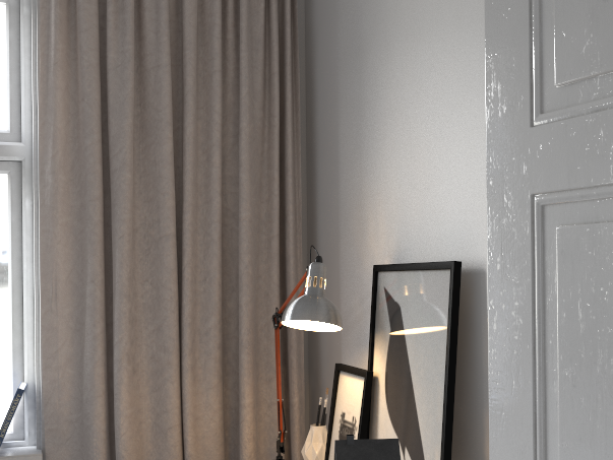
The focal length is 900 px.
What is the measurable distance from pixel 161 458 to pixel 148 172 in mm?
916

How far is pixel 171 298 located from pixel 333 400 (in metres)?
0.66

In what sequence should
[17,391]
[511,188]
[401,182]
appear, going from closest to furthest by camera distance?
[511,188], [401,182], [17,391]

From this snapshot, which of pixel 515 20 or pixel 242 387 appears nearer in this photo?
pixel 515 20

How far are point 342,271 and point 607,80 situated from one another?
1565 mm

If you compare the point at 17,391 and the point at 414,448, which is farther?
the point at 17,391

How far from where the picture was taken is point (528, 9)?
4.95 ft

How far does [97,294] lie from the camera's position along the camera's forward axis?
9.31 feet

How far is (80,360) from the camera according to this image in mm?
2850

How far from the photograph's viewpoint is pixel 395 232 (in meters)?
2.41

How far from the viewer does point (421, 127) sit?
7.42 feet

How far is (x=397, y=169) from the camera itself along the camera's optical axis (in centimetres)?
240

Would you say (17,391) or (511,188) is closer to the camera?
(511,188)

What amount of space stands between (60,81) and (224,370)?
1052 mm

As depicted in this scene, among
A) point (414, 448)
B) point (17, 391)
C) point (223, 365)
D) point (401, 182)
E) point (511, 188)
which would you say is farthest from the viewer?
point (223, 365)

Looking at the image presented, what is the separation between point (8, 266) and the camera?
3.00m

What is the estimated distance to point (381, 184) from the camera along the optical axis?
252 centimetres

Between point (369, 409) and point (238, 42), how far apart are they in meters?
1.38

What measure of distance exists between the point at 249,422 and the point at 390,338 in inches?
31.5

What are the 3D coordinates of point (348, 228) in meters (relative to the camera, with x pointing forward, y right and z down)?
(2.78, 0.13, 0.00)

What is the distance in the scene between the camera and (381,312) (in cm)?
236

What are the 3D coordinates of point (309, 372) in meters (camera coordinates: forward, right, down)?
(3.16, 0.01, 0.50)

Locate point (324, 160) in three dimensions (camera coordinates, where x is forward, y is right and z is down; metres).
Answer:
(3.01, 0.06, -0.23)
